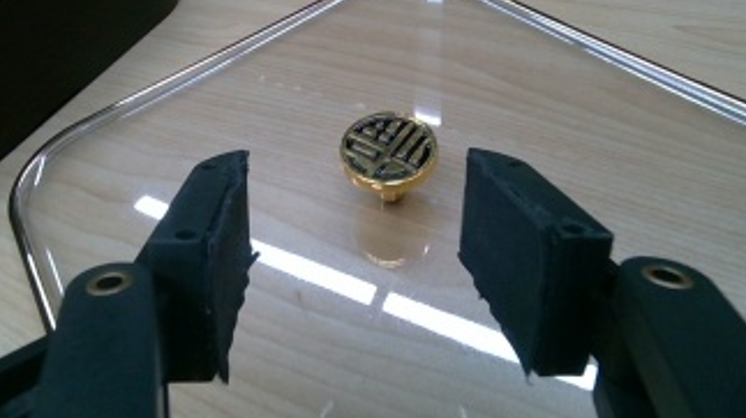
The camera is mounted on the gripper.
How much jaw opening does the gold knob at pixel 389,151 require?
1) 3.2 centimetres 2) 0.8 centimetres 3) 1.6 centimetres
1
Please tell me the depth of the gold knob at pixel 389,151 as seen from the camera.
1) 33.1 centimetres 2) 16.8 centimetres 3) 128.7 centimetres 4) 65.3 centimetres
2
